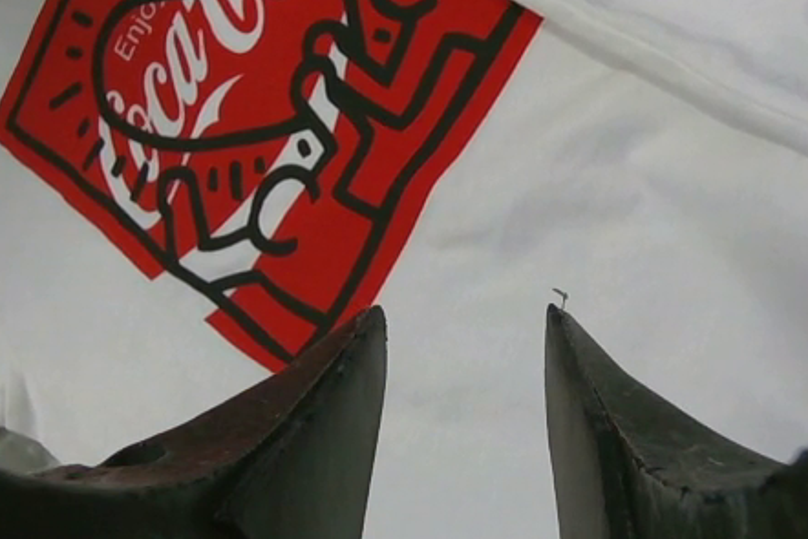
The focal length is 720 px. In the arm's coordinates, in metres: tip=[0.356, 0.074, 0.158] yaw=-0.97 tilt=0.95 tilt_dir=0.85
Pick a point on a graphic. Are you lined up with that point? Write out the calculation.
Graphic: at (256, 73)
Going straight down, the gripper lands at: (600, 294)
Gap right in the picture ~ -0.162 m
Gap up in the picture ~ 0.102 m
Picture right, in the arm's axes = (cos(yaw), sin(yaw)) = (cos(-0.97), sin(-0.97)) = (0.565, -0.825)
Picture up, in the arm's axes = (-sin(yaw), cos(yaw)) = (0.825, 0.565)
Move = gap right * picture right + gap up * picture up = -0.162 * (0.565, -0.825) + 0.102 * (0.825, 0.565) = (-0.007, 0.191) m
Goal = tip + move = (0.356, 0.074) + (-0.007, 0.191) = (0.349, 0.265) m
Length of the move = sqrt((-0.007)**2 + 0.191**2) = 0.191 m
Lined up (within 0.02 m)? 0.191 >= 0.02, so no
